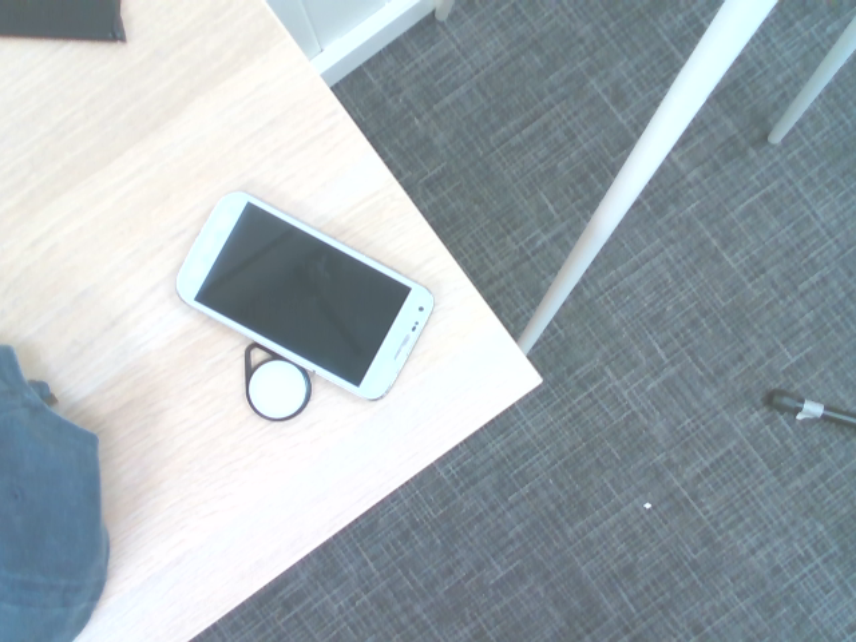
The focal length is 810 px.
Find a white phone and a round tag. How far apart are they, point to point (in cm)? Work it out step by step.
White phone: at (305, 296), depth: about 43.5 cm
Round tag: at (278, 388), depth: about 44.1 cm
Gap across the image: about 5.2 cm
Depth gap = 44.1 - 43.5 = 0.6 cm
Straight-line distance = sqrt(gap across the image^2 + depth gap^2) = sqrt(5.2^2 + 0.6^2) = 5.2 cm
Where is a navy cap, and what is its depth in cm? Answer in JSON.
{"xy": [40, 537], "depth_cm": 37.1}
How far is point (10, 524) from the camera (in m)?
0.360
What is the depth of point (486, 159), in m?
1.218
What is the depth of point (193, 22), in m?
0.451
